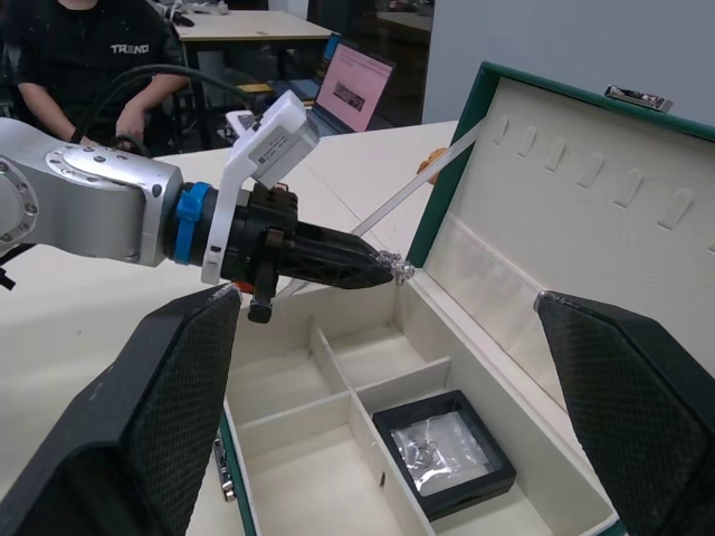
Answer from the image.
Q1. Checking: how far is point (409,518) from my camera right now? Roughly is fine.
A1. 0.24 metres

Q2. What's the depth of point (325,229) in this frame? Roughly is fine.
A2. 0.28 metres

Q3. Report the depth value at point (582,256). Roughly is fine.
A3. 0.25 metres

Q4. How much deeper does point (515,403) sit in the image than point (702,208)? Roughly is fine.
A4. 0.06 metres

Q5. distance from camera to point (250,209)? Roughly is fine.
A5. 0.25 metres

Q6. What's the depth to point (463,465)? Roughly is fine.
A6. 0.27 metres

